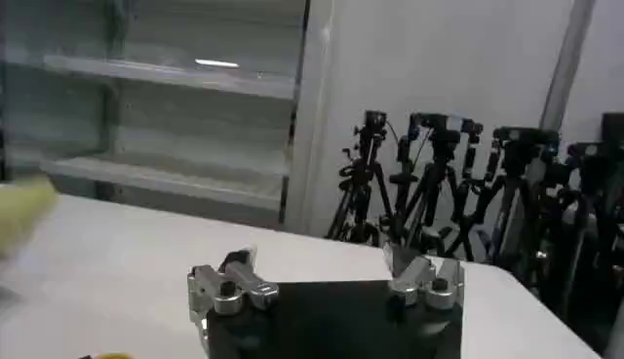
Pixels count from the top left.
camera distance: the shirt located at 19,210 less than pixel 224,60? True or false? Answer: True
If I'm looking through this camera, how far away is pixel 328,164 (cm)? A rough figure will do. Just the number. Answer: 156
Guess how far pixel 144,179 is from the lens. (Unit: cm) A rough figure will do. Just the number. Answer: 110
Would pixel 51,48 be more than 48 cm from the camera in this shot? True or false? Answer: True
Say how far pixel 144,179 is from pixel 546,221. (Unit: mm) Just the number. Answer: 1403
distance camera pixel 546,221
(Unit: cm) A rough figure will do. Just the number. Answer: 112
